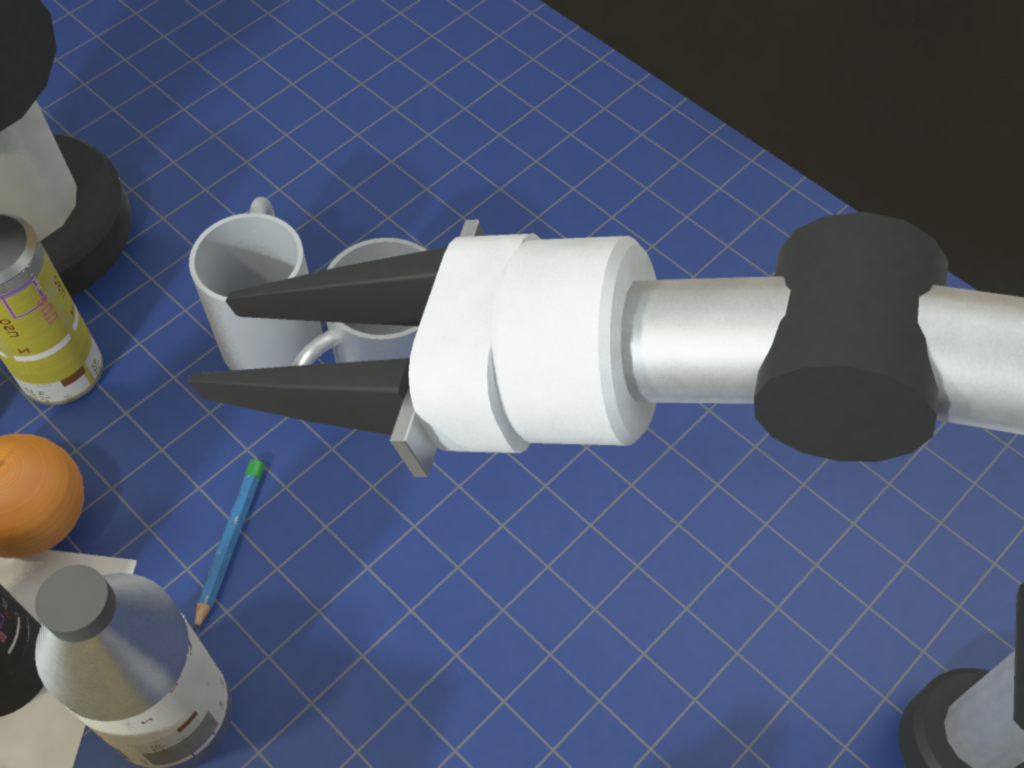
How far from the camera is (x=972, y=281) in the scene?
5.353 feet

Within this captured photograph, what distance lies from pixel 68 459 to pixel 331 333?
0.551ft

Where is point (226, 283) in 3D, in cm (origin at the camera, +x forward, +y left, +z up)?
(74.0, 18.4, 6.5)

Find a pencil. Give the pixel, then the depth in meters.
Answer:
[228, 540], 0.678 meters

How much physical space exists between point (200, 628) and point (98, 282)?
26.7cm

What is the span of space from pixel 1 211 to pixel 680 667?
19.88 inches

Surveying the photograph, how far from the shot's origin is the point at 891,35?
189.4 cm

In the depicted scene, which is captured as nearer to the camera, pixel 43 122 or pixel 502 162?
pixel 43 122

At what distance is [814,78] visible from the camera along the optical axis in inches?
72.45

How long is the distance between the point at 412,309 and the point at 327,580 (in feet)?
0.94

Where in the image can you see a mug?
[243, 265]

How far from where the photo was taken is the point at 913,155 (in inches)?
69.13

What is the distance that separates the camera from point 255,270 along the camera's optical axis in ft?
2.45

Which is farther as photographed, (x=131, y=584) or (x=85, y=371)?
(x=85, y=371)

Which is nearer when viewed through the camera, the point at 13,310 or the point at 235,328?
the point at 13,310

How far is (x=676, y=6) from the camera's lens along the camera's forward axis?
192.6 centimetres

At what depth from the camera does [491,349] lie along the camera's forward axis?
14.77 inches

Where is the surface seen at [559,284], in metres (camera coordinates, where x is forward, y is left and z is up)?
(0.368, -0.015, 0.032)

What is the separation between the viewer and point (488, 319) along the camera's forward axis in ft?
1.25
